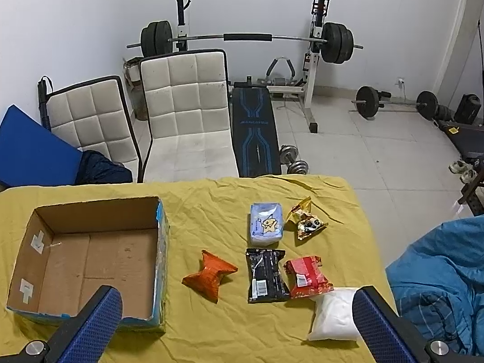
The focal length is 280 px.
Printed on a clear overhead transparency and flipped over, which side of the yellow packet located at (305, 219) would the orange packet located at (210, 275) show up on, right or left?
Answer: Right
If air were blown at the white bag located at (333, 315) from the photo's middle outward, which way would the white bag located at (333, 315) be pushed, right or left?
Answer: Right
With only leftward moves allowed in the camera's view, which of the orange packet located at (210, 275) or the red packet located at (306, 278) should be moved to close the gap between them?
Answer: The red packet
